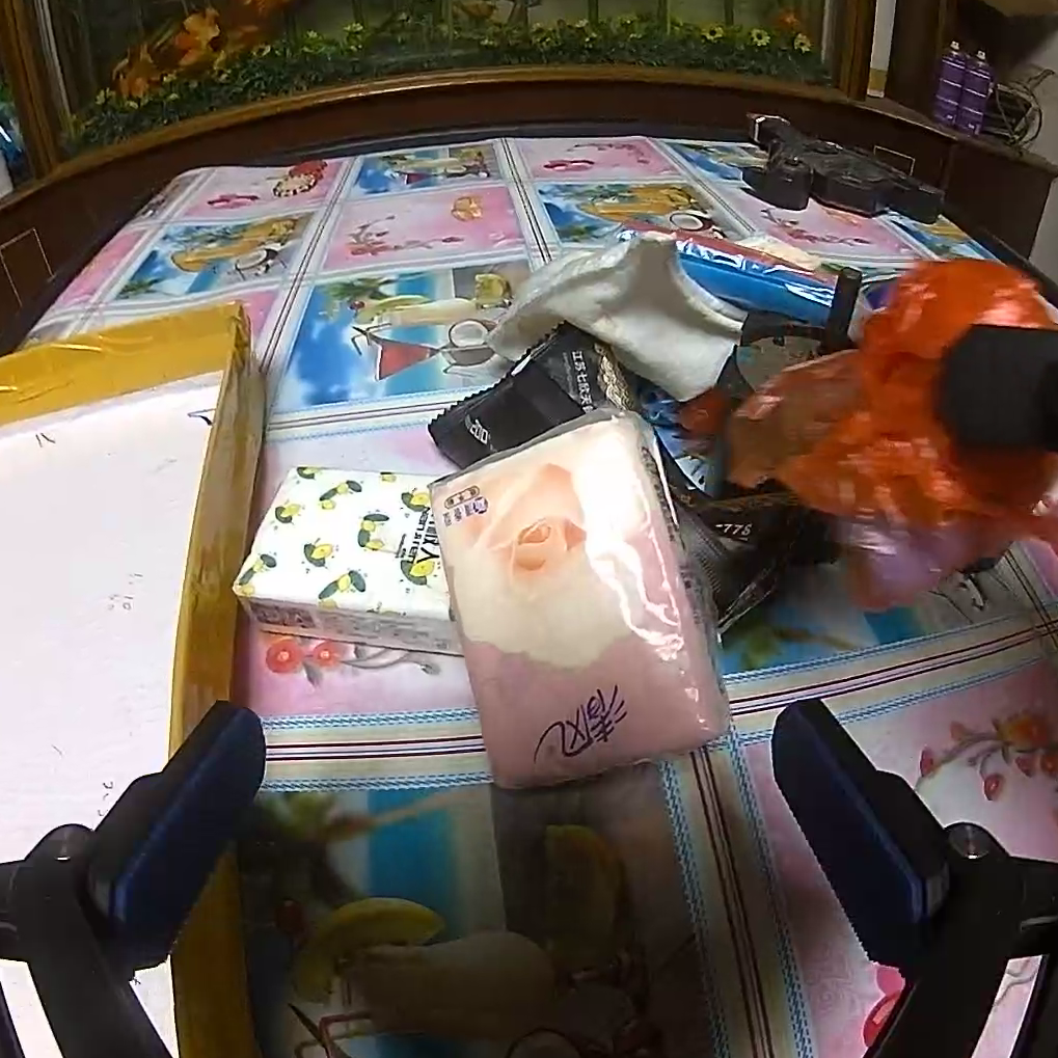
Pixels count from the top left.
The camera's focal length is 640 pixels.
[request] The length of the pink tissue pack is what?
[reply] 7.5 cm
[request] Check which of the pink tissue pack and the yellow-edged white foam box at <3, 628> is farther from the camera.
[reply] The yellow-edged white foam box
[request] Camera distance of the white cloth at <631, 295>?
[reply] 19.1 cm
